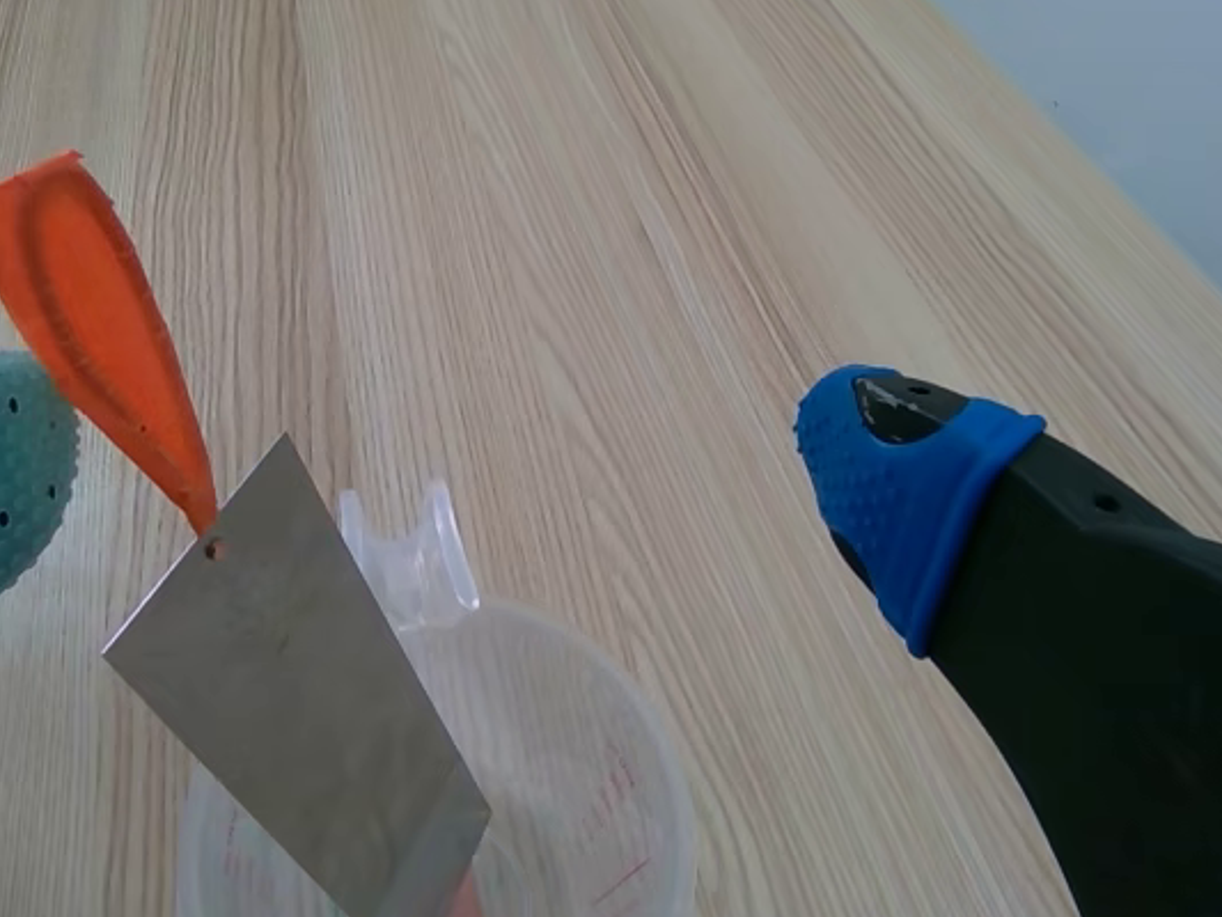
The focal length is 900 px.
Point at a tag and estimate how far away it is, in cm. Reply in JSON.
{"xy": [88, 319], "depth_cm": 9.8}
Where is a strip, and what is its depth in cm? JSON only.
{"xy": [303, 720], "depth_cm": 16.5}
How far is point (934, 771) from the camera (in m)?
0.259
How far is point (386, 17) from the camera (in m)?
0.511
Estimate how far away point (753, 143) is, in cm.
45.4
